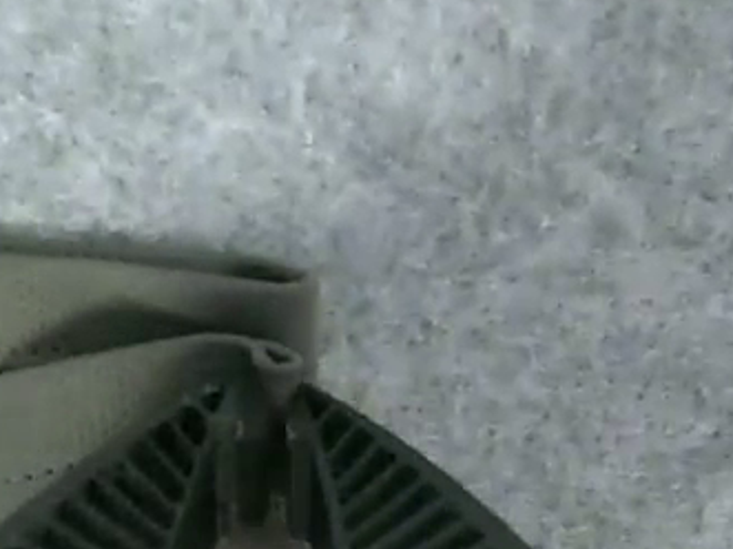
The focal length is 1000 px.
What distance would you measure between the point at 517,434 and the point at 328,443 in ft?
0.126

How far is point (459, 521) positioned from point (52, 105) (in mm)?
75

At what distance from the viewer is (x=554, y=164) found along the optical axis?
0.145m

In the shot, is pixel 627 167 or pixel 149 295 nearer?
pixel 149 295

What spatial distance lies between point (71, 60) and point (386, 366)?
6.0 centimetres

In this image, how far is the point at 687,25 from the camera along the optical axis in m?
0.147

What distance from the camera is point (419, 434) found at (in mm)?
146

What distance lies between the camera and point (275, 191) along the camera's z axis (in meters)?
0.138

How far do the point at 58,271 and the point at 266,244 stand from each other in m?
0.028

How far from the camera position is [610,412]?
15.1cm

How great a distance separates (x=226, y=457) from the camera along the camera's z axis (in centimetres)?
12.0

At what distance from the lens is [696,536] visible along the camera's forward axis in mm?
156

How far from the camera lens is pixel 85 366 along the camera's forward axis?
0.126 m

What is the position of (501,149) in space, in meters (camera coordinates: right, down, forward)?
(0.019, -0.018, 0.144)

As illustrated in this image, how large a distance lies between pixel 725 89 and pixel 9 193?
0.103 m

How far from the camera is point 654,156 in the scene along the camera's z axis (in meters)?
0.148

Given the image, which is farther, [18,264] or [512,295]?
[512,295]

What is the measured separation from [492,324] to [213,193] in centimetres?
4.5

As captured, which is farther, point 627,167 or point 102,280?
point 627,167

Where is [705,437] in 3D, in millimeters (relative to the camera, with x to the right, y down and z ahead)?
(52, 25, 154)

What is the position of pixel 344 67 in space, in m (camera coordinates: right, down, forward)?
(-0.003, -0.029, 0.138)
